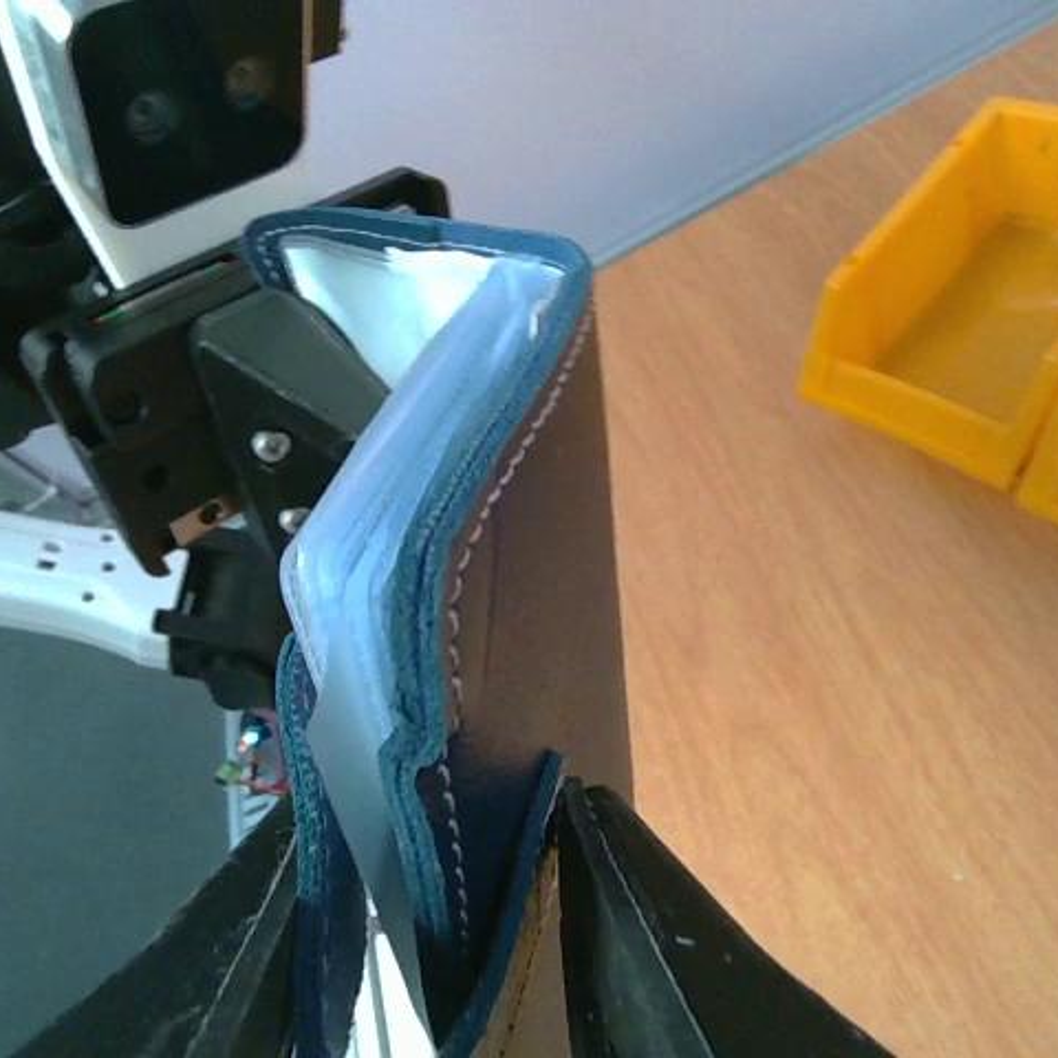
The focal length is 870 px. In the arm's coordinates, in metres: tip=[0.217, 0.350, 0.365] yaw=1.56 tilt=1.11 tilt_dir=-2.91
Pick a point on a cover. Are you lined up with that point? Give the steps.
Cover: pixel (530, 486)
Where the gripper would land, going straight down: (816, 1044)
Gap right in the image ~ 0.021 m (measured in the arm's xy plane; from this camera angle, the point appears left of the landing spot)
Gap up in the image ~ 0.020 m
Image right, in the arm's axes = (cos(yaw), sin(yaw)) = (cos(1.56), sin(1.56)) = (0.011, 1.000)
Image up, in the arm's axes = (-sin(yaw), cos(yaw)) = (-1.000, 0.011)
Move = gap right * image right + gap up * image up = 0.021 * (0.011, 1.000) + 0.020 * (-1.000, 0.011) = (-0.020, 0.021) m
Goal = tip + move = (0.217, 0.350) + (-0.020, 0.021) = (0.197, 0.371) m
Length of the move = sqrt((-0.020)**2 + 0.021**2) = 0.029 m
Lined up (within 0.02 m)? 0.029 >= 0.02, so no
